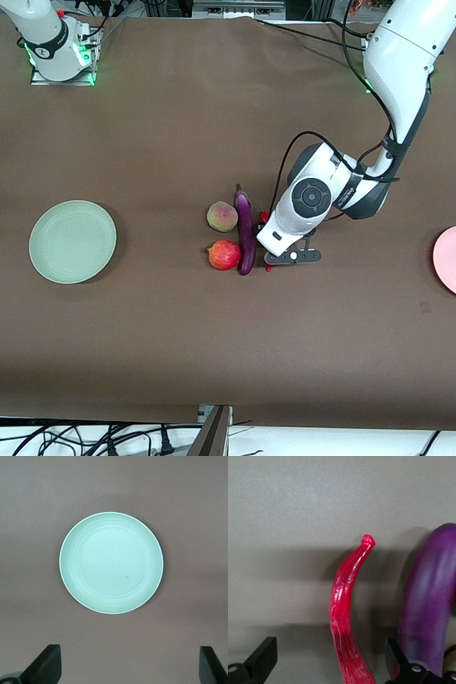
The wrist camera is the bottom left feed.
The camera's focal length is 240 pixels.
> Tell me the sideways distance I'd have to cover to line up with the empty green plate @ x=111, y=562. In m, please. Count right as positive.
-0.068
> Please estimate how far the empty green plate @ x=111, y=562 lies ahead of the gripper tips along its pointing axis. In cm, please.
37.7
